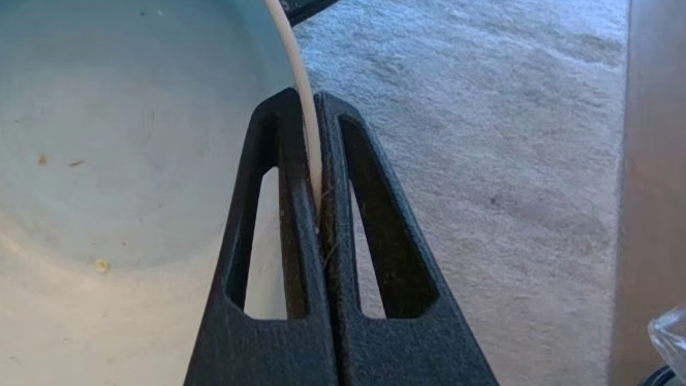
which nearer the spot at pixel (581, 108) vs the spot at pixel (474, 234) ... The spot at pixel (474, 234)
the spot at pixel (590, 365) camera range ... 91.2 cm
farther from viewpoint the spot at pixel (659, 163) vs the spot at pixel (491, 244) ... The spot at pixel (659, 163)
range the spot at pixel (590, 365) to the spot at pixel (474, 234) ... 22.1 cm
